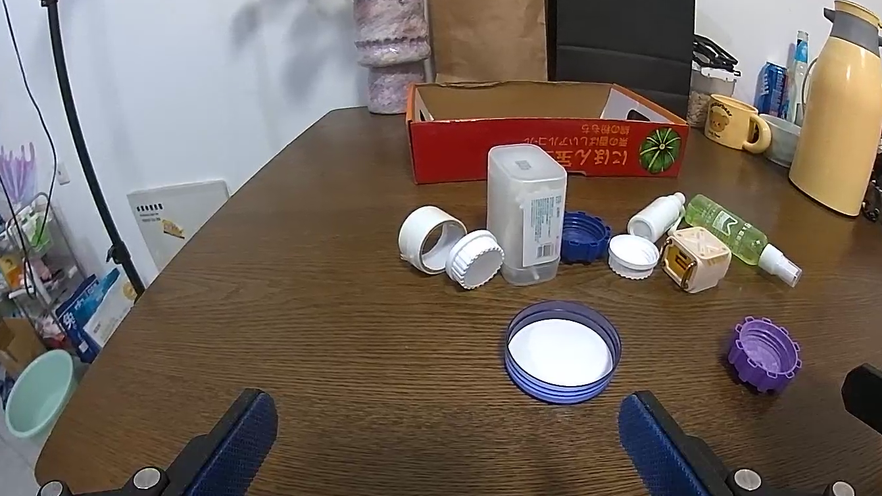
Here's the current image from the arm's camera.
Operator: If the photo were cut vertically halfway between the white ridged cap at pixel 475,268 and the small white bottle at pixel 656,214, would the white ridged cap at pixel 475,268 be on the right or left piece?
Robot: left
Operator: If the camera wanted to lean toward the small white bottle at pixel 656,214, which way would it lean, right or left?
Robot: right
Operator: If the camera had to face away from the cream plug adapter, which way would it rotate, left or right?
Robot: left
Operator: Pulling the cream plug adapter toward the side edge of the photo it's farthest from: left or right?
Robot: left
